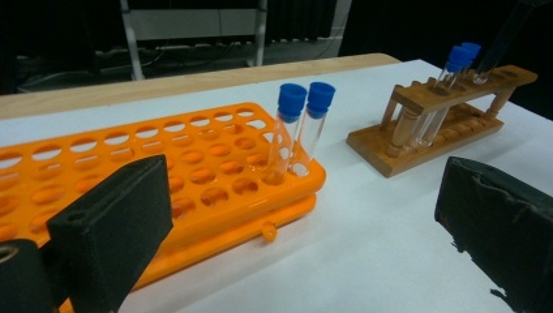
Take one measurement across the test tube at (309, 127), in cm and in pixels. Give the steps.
Physical size ≈ 6.9 cm
Edge pixels: (295, 173), (324, 82)
Apparent size = √((324 − 295)² + (173 − 82)²) = 96 px
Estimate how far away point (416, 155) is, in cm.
31.0
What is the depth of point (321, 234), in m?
0.234
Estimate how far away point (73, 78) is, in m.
1.616
